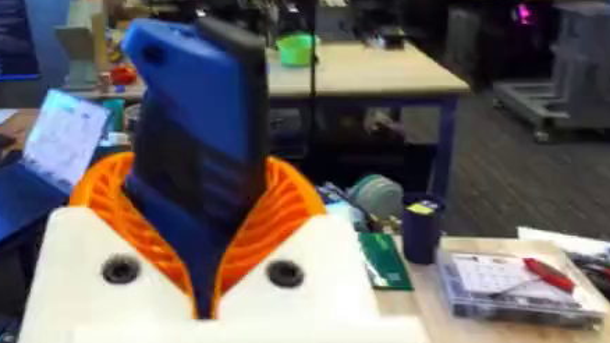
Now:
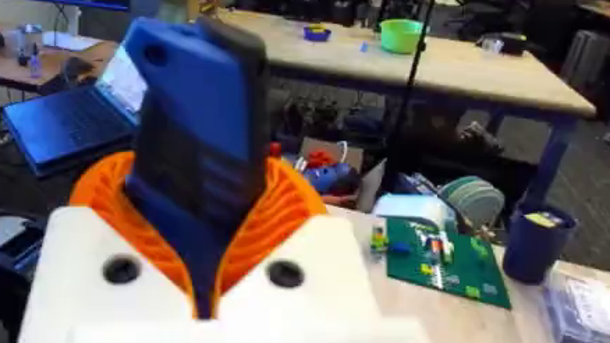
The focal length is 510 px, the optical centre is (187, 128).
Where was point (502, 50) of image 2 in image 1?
[386, 46]
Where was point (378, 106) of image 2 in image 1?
[294, 115]
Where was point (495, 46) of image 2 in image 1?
[379, 44]
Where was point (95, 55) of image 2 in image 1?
[14, 126]
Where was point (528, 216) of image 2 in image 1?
[410, 208]
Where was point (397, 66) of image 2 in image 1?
[299, 79]
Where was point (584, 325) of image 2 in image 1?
[467, 291]
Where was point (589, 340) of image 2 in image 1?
[472, 303]
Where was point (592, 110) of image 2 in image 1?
[467, 88]
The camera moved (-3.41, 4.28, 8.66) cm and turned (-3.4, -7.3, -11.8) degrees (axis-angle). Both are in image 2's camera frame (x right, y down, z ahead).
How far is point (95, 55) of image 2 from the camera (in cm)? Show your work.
Same point in image 1: (14, 126)
Lens distortion: small
Without the rotation = (14, 126) rotated by (3.4, 7.3, 11.8) degrees = (90, 69)
Disparity in y = 69 − 55 = 14 px
Pixels from centre = 69 − 128 = -59 px
Depth = (focal length × move down − pixels from centre × move ahead) ÷ disparity = (510 × 4.28 − (-59) × 8.66) ÷ 14 = (2182.8 − (-510.94)) ÷ 14 = 2693.74 ÷ 14 = 192.4 cm
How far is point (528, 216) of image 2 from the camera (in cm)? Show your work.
Same point in image 1: (410, 208)
Lens distortion: small
Without the rotation = (410, 208) rotated by (3.4, 7.3, 11.8) degrees = (469, 235)
Disparity in x = 469 − 528 = -59 px
Pixels from centre = 469 − 187 = 282 px
Depth = (focal length × move right − pixels from centre × move ahead) ÷ disparity = (510 × (-3.41) − 282 × 8.66) ÷ (-59) = (-1739.1 − 2442.12) ÷ (-59) = -4181.22 ÷ (-59) = 70.9 cm
